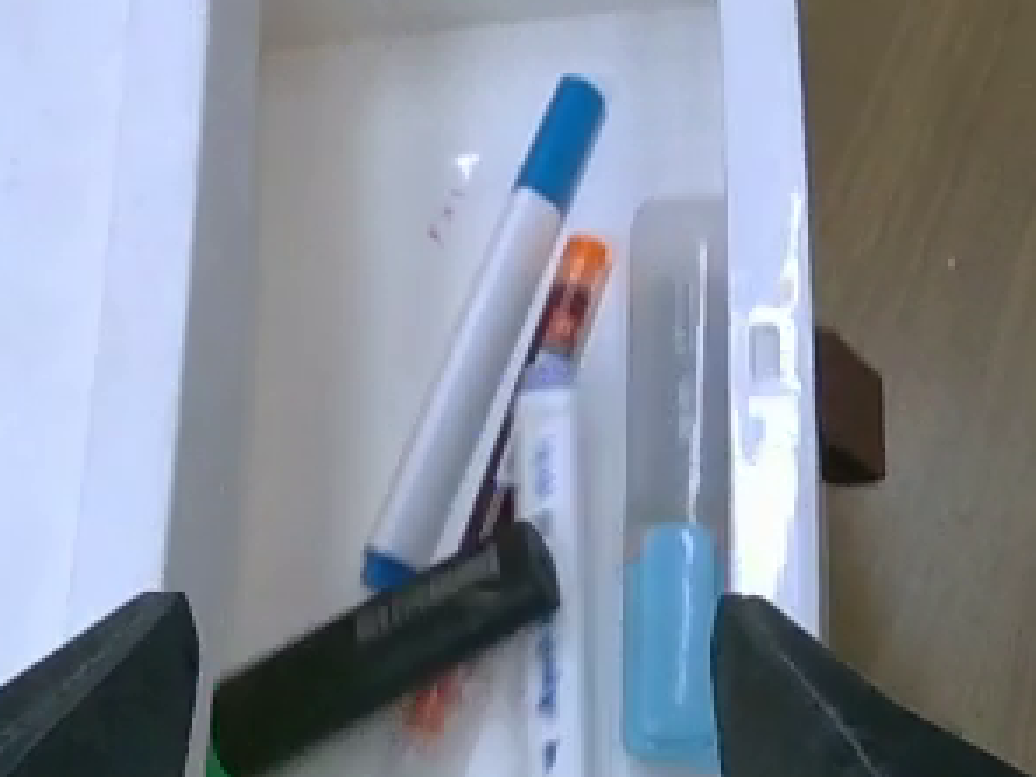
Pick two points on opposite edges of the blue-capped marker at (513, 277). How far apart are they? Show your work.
True size ≈ 12.0 cm
Edges: (387, 586), (591, 87)
Size in pixels = √((591 - 387)² + (586 - 87)²) = 539 px
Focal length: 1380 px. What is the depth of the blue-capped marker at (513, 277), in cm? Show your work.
Distance = focal length × true size / size in pixels = 1380 × 12.0 / 539 = 30.7 cm
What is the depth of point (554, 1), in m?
0.319
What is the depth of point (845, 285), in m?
0.458
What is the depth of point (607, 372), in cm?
28.8
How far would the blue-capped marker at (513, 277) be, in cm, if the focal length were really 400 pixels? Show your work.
Distance = focal length × true size / size in pixels = 400 × 12.0 / 539 = 8.9 cm
